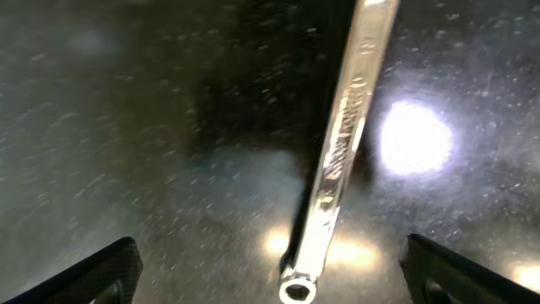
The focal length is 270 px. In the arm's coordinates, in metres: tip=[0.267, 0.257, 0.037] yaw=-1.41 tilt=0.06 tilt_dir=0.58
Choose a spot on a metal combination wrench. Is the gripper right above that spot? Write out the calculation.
Metal combination wrench: at (342, 152)
Where the gripper would land: (271, 199)
Offset right in the picture: about 0.029 m
Offset up in the picture: about 0.028 m
Picture right, in the arm's axes = (cos(yaw), sin(yaw)) = (cos(-1.41), sin(-1.41)) = (0.160, -0.987)
Picture up, in the arm's axes = (-sin(yaw), cos(yaw)) = (0.987, 0.160)
Move = offset right * picture right + offset up * picture up = 0.029 * (0.160, -0.987) + 0.028 * (0.987, 0.160) = (0.032, -0.024) m
New position = tip + move = (0.267, 0.257) + (0.032, -0.024) = (0.299, 0.233) m
Distance to move = sqrt(0.032^2 + (-0.024)^2) = 0.040 m
Lined up (within 0.02 m)? 0.040 >= 0.02, so no
